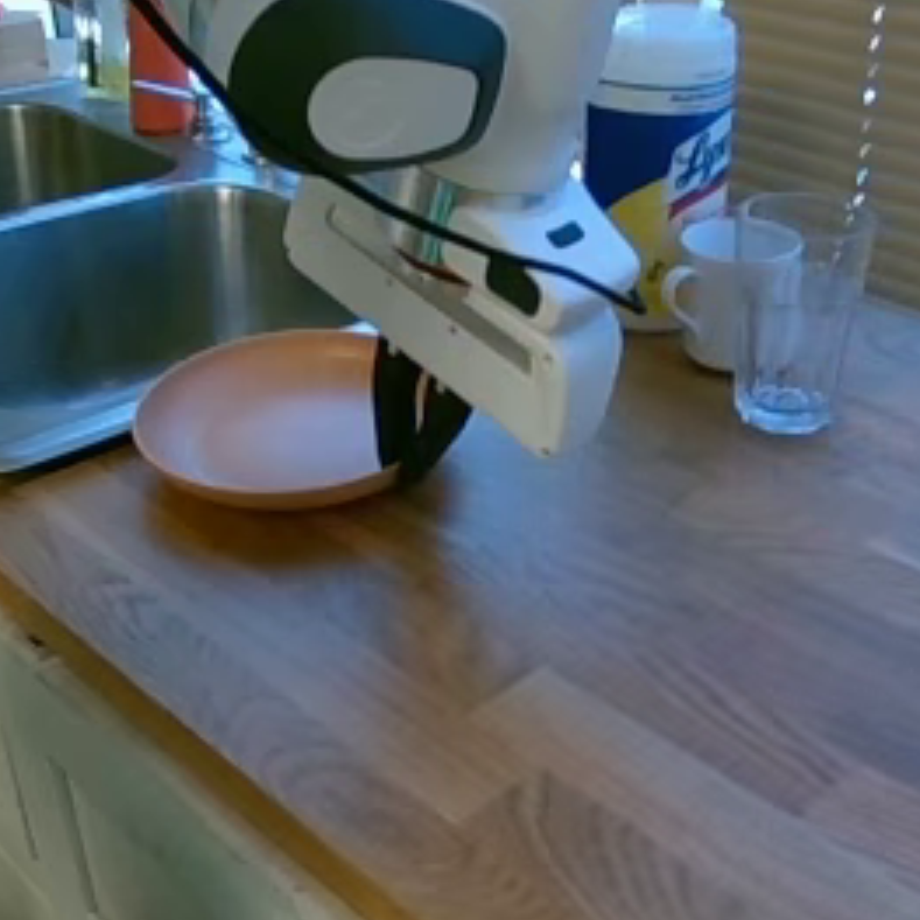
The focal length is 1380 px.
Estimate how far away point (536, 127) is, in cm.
58.3
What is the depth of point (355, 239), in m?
0.693
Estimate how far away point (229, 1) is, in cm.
51.0
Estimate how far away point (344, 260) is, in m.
0.701
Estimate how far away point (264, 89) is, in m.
0.509
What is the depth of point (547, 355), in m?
0.625
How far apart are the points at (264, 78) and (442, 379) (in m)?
0.221
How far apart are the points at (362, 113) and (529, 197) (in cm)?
10.5
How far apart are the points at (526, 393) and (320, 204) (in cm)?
14.9
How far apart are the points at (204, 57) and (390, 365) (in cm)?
22.2
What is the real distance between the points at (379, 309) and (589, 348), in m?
0.129
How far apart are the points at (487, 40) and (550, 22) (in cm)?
3.3
